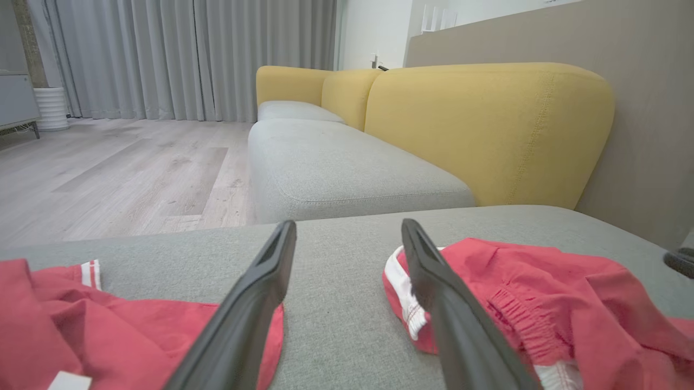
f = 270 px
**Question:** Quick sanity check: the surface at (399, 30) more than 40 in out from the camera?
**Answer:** yep

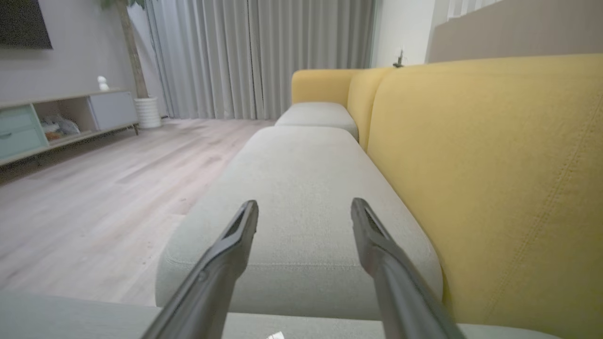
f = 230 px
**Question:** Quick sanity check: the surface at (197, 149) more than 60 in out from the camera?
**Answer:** yep

